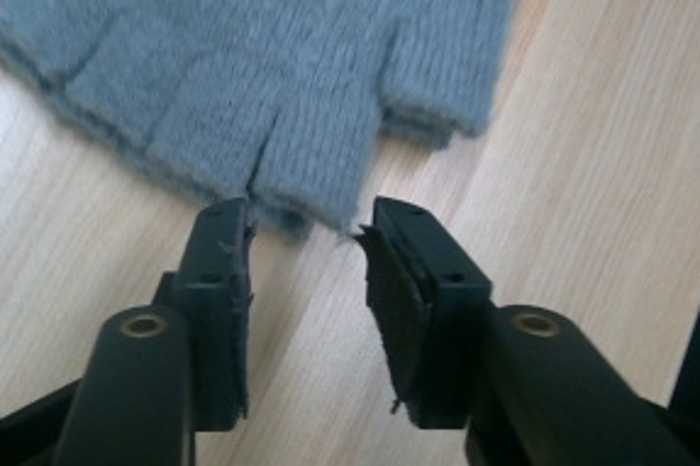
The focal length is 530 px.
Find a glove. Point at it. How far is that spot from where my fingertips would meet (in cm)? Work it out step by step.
Where the fingertips would meet: pixel (299, 231), depth ≈ 10.8 cm
Glove: pixel (237, 69), depth ≈ 13.6 cm
Forward = object depth − fingertip depth = 13.6 − 10.8 = 2.8 cm
Right of the fingertips ≈ -1.5 cm
Down from the fingertips ≈ -4.3 cm
Straight-line distance = √(forward² + right² + down²) = √(2.8² + (-1.5)² + (-4.3)²) = 5.3 cm
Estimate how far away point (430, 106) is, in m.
0.136
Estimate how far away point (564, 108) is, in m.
0.157
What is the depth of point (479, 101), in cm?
13.7
